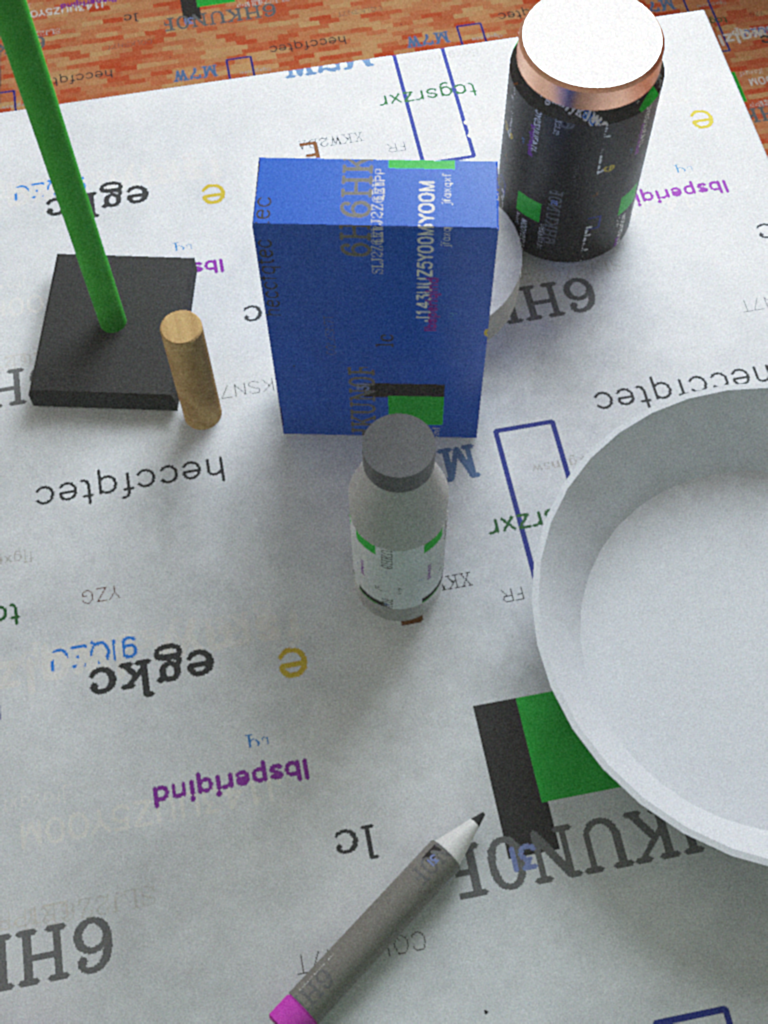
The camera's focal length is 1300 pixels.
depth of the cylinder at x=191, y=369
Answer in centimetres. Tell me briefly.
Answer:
I'd say 63.3 cm.
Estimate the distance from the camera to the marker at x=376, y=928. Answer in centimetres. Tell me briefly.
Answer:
About 54.9 cm.
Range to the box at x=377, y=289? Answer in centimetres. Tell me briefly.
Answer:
Looks like 56.9 cm.
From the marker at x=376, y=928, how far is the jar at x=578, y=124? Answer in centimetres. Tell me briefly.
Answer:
My estimate is 38.7 cm.
